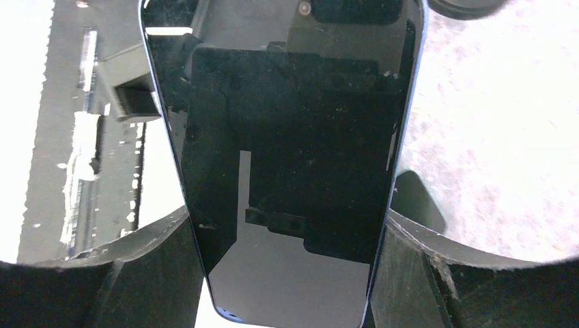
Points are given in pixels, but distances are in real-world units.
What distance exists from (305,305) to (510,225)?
25.7 centimetres

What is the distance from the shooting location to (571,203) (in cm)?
28.0

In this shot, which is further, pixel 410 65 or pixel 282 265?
pixel 282 265

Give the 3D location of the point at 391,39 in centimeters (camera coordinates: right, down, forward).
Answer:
(2.4, -2.9, 6.9)

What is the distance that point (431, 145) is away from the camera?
29.4cm

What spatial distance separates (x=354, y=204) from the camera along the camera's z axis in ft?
0.305

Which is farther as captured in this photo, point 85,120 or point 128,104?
point 85,120

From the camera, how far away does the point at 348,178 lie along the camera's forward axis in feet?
0.291

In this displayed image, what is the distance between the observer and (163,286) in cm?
8.8

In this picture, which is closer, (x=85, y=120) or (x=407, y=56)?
(x=407, y=56)

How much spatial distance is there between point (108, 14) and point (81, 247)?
25.5cm

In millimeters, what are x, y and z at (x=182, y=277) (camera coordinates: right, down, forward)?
(-37, 39, 104)

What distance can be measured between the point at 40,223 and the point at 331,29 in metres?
0.355

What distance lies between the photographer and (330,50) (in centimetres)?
7.2

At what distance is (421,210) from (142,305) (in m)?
0.264

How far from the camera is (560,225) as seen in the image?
0.277 m

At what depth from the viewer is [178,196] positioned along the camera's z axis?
11.67 inches

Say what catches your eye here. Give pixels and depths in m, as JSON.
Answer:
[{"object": "blue-edged phone", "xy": [287, 137], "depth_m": 0.085}]
